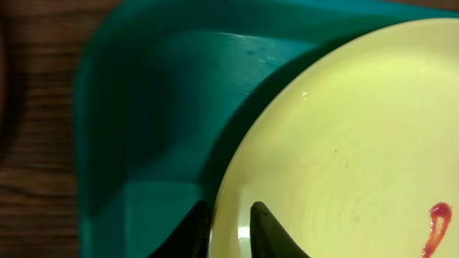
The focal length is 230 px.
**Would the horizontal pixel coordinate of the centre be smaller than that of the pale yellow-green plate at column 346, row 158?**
Yes.

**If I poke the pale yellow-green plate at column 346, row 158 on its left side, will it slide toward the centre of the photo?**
No.

